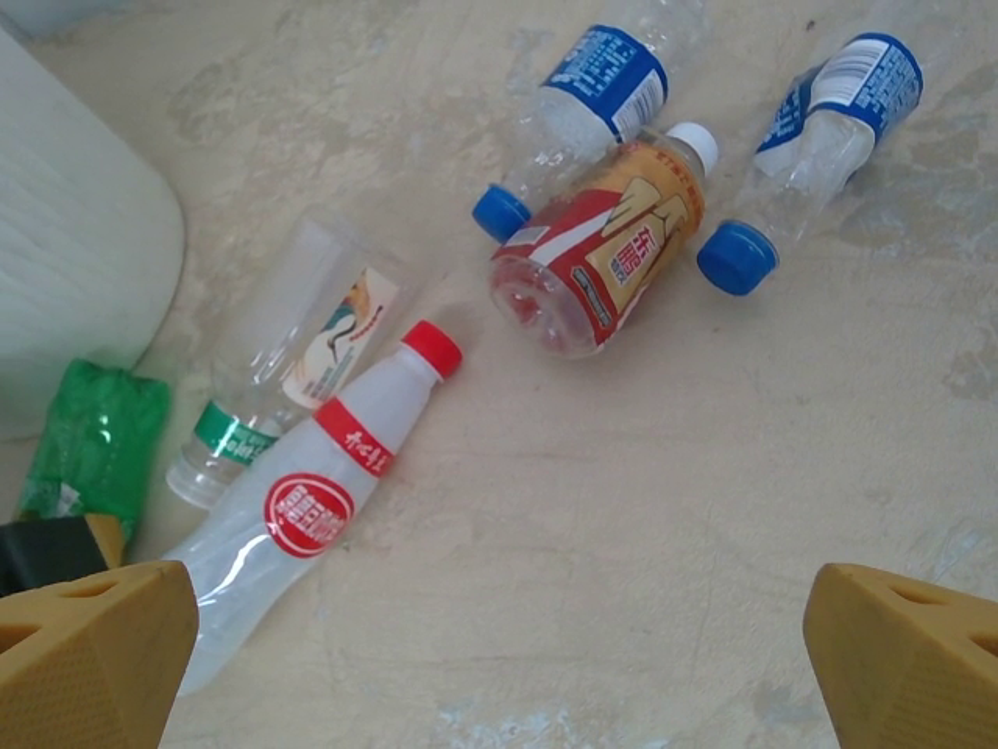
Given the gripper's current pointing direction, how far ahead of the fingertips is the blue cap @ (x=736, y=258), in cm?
19.2 cm
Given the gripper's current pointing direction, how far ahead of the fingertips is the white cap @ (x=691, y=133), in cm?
25.4 cm
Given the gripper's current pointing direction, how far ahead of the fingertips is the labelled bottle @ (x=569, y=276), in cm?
17.3 cm
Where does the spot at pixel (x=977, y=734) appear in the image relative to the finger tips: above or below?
Below
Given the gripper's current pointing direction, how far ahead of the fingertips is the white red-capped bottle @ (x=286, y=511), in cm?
14.7 cm
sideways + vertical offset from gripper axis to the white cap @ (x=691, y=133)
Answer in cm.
Right 9.3 cm, up 4.1 cm
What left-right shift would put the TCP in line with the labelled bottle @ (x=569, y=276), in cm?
Right 2.8 cm
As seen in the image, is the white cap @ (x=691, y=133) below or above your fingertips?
Above
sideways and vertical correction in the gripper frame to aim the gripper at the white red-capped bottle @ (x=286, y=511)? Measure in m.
Left 0.096 m, down 0.107 m
